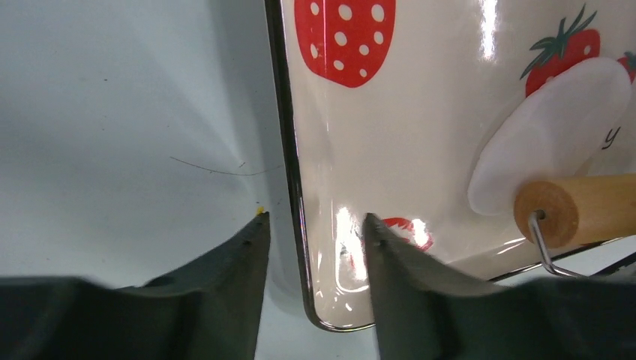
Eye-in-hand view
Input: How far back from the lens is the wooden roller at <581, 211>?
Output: The wooden roller at <581, 211> sits about 171 millimetres away.
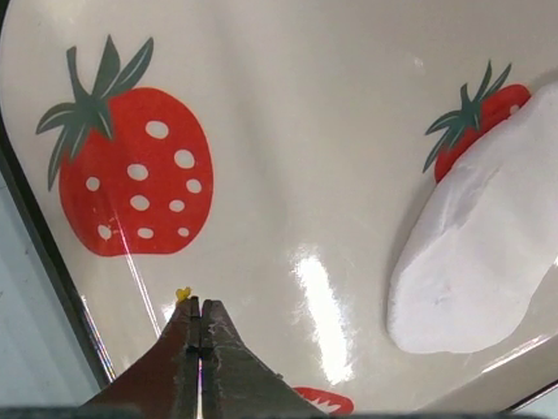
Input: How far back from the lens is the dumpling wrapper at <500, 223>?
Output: The dumpling wrapper at <500, 223> sits about 231 millimetres away.
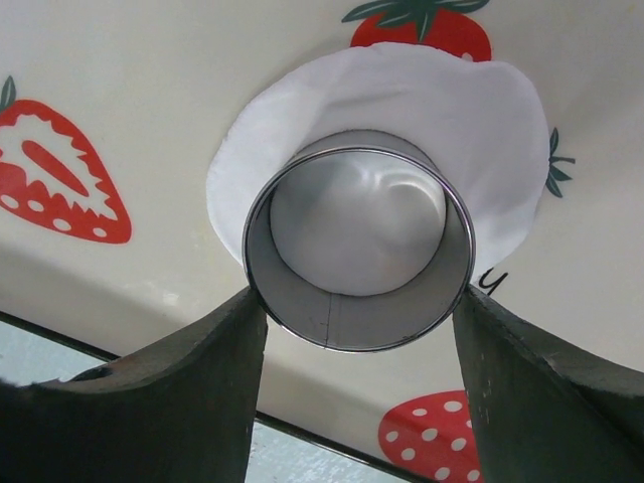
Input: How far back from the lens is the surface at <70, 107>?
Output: The surface at <70, 107> sits about 155 millimetres away.
